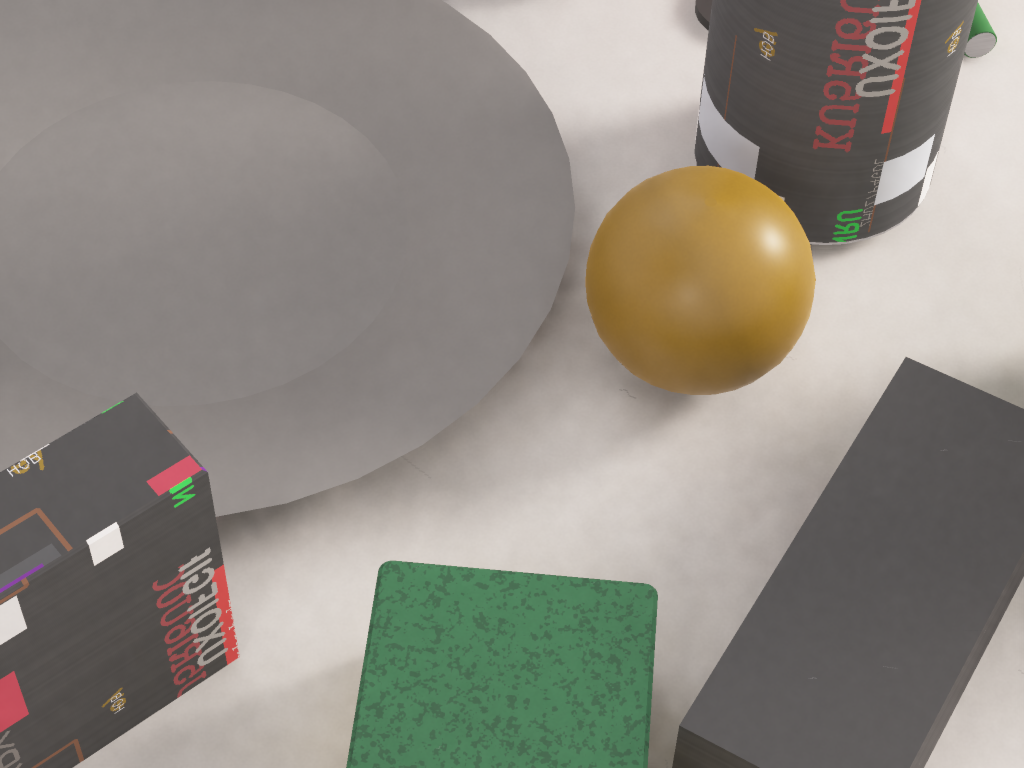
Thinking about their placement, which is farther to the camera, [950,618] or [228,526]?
[228,526]

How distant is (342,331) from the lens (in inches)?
20.62

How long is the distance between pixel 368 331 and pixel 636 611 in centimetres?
12.5

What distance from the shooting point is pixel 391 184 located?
21.90 inches

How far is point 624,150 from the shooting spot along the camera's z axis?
0.571 metres

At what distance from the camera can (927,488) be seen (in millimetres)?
449

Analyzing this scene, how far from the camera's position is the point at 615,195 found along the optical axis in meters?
0.561

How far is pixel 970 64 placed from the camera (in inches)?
23.46

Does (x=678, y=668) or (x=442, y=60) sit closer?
(x=678, y=668)

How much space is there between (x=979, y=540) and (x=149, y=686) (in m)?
0.185

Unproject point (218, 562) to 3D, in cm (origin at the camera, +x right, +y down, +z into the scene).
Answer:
(-6.3, 3.8, 43.5)

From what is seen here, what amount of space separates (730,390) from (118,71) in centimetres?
20.4

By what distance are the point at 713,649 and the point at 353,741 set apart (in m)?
0.098

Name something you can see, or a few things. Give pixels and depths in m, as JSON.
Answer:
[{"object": "ball", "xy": [700, 280], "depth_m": 0.476}]

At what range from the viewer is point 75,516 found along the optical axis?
0.402m

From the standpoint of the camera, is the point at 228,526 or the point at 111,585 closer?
the point at 111,585

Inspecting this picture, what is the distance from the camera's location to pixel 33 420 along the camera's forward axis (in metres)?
0.496

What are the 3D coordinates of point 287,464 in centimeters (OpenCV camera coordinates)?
(-5.3, 1.9, 48.4)
